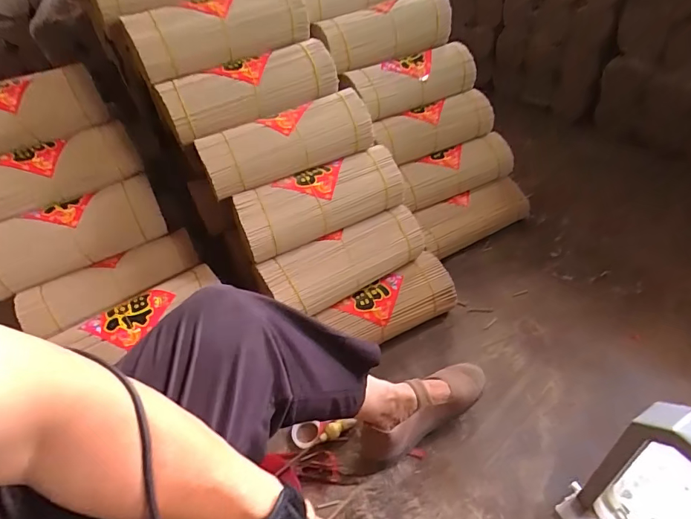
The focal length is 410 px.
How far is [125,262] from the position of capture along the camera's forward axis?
2.628 feet

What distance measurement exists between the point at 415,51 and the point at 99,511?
1.093 m

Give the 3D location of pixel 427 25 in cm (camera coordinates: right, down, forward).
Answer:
(20.0, -56.9, 100.4)

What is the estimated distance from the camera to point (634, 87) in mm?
1254

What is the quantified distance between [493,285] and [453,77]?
520 millimetres

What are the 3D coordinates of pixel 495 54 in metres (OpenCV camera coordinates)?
(0.623, -0.847, 1.706)

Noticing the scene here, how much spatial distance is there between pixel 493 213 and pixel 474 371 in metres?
0.478

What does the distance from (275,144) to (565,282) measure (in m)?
0.695

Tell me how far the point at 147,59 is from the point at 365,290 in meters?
0.576

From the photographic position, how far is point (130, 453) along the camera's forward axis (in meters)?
0.253

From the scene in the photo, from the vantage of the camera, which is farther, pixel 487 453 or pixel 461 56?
pixel 461 56

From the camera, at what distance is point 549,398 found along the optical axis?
71.4 centimetres

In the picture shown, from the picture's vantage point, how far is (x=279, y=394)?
1.365 feet

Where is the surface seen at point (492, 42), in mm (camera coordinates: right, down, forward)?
(604, -894, 1696)

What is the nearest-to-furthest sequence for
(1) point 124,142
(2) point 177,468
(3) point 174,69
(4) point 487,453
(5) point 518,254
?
(2) point 177,468 → (4) point 487,453 → (3) point 174,69 → (1) point 124,142 → (5) point 518,254

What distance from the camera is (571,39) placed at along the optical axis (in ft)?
4.771

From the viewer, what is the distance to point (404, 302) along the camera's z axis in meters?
0.813

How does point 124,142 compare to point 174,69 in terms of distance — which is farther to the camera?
point 124,142

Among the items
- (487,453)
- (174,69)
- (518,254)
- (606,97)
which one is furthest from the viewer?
(606,97)

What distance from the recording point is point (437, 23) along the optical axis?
39.61 inches

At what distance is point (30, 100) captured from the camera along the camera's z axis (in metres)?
0.787

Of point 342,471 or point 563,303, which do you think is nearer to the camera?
point 342,471

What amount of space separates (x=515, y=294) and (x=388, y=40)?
660mm
